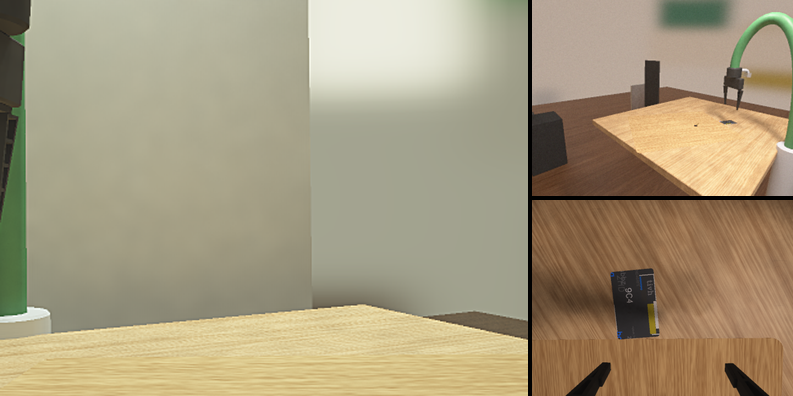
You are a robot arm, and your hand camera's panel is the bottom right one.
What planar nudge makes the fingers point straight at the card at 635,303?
Left 1.6 in, then up 1.0 in
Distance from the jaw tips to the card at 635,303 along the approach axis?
About 4.3 in
